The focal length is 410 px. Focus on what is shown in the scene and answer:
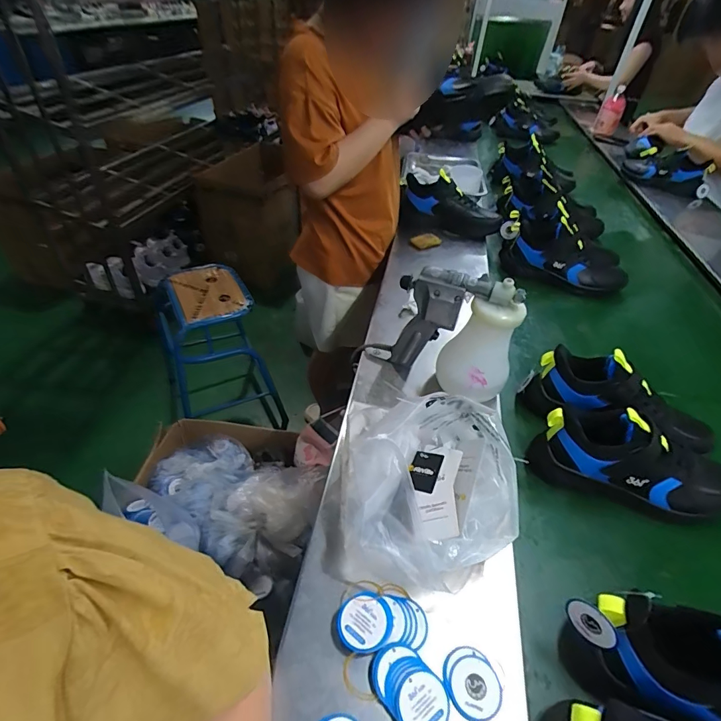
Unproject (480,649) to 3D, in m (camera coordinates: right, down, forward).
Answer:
(0.121, 0.291, 0.412)

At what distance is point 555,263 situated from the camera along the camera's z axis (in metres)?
0.939

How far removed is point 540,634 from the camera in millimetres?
449

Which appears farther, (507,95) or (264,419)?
(264,419)

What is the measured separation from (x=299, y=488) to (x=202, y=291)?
27.20 inches

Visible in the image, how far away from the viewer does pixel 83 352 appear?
61.23 inches

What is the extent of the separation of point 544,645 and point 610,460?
23.1 cm

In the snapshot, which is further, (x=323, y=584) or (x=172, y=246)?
(x=172, y=246)

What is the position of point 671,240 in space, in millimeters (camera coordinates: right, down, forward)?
(936, -360, 1230)

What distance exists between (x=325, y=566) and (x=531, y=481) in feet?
1.030

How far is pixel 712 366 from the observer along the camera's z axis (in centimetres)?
79.1

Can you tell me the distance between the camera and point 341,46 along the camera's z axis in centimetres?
71.4

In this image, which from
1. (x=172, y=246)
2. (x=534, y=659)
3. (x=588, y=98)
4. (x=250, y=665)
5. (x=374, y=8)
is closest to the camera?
(x=250, y=665)

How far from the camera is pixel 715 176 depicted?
136.4cm

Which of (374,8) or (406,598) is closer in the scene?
(406,598)

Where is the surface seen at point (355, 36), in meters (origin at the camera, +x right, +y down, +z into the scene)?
(-0.009, -0.570, 0.719)

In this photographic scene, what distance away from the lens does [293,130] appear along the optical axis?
741 mm

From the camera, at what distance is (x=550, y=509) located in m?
0.553

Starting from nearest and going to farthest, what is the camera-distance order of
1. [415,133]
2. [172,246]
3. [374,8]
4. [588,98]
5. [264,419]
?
1. [374,8]
2. [415,133]
3. [264,419]
4. [172,246]
5. [588,98]

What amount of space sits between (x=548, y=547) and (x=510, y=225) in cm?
77.0

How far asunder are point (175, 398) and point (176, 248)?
71.3cm

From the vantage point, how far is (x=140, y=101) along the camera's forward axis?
132.5cm

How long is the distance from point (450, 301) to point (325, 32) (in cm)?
51.5
